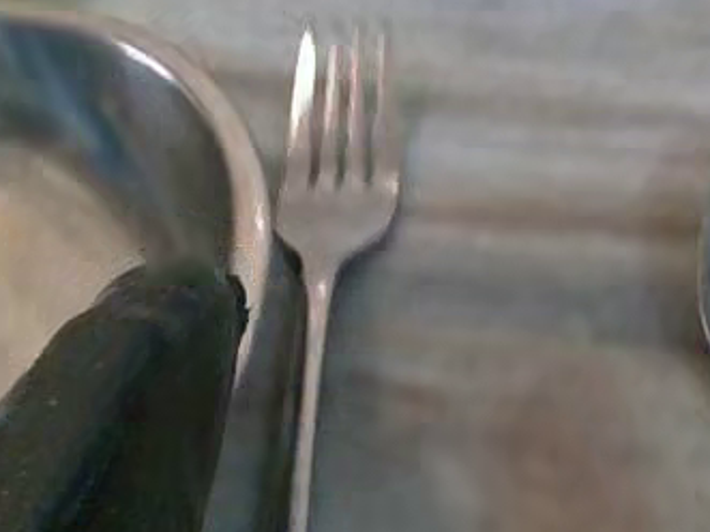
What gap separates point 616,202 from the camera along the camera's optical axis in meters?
0.158

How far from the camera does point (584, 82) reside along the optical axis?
18.4cm

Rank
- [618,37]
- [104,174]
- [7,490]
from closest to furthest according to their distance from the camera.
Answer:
[7,490]
[104,174]
[618,37]

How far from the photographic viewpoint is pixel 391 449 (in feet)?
0.423

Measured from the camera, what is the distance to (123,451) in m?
0.068

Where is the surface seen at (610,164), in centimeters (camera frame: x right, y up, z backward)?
(5.0, 2.0, -16.5)

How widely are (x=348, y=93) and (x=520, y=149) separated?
0.135ft

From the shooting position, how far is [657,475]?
121 mm

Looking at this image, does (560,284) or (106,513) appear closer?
(106,513)

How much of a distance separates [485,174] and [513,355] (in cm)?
4.3

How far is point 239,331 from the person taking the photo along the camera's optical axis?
0.101 metres

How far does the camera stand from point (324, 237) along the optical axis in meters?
0.159

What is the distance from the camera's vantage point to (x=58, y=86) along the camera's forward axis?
0.166 metres

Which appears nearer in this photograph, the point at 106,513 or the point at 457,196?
the point at 106,513

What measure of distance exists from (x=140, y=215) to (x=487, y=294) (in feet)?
0.208

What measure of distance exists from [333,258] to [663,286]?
0.057 metres

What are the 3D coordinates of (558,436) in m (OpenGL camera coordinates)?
(0.030, -0.025, -0.127)

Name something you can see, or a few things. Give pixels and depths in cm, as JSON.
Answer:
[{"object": "fork", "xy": [320, 297], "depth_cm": 14.9}]
